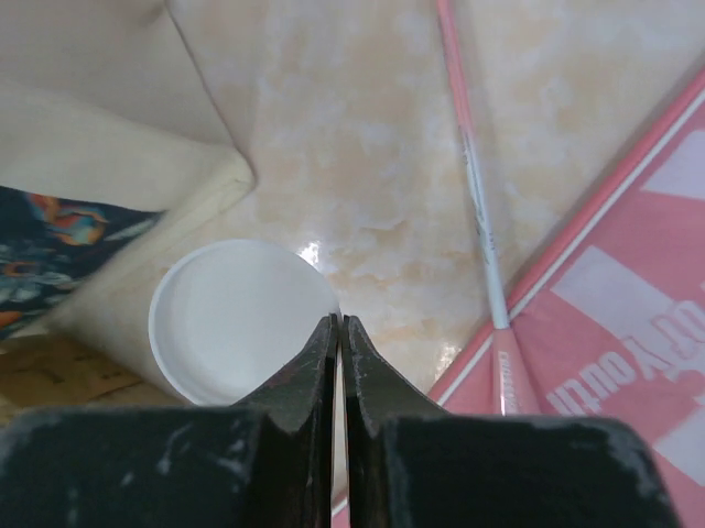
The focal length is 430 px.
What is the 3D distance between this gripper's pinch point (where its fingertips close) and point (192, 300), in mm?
53

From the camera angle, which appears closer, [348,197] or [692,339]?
[692,339]

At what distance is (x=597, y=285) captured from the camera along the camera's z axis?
193 millimetres

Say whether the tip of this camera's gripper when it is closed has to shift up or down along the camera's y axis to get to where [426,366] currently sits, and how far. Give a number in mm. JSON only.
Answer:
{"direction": "down", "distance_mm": 34}

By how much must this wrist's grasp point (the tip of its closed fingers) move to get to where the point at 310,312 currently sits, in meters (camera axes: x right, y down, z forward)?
(-0.011, -0.004, 0.005)

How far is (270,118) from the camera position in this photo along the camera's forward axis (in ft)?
0.848

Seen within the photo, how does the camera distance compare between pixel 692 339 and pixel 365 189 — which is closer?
pixel 692 339

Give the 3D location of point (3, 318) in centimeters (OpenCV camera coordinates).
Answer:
(-22.4, 3.3, 27.4)

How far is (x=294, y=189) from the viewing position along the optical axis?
0.842 feet

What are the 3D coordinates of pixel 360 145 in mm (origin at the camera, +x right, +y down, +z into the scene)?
(5, -68, 240)

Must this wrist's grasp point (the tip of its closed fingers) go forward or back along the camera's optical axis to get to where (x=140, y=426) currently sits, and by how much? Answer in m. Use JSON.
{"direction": "back", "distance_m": 0.116}

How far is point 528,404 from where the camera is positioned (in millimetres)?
203

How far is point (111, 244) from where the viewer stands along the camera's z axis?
258mm

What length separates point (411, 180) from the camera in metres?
0.232

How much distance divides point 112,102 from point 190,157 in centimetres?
4.6

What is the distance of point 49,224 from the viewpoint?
0.213 meters

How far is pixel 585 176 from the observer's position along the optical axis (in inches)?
8.00

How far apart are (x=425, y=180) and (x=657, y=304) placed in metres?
0.120

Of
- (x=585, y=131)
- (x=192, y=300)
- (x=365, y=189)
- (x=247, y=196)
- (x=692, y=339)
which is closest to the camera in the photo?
(x=192, y=300)

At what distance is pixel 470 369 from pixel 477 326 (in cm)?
2.3

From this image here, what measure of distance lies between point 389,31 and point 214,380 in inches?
7.72

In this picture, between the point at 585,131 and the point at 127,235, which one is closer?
the point at 585,131

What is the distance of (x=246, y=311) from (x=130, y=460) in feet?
0.403

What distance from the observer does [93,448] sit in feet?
0.104

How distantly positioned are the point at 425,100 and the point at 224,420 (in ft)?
0.730

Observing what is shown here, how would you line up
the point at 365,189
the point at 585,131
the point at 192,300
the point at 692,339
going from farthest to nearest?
the point at 365,189, the point at 585,131, the point at 692,339, the point at 192,300

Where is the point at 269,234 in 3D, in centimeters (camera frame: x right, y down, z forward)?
(-5.1, -2.0, 26.5)
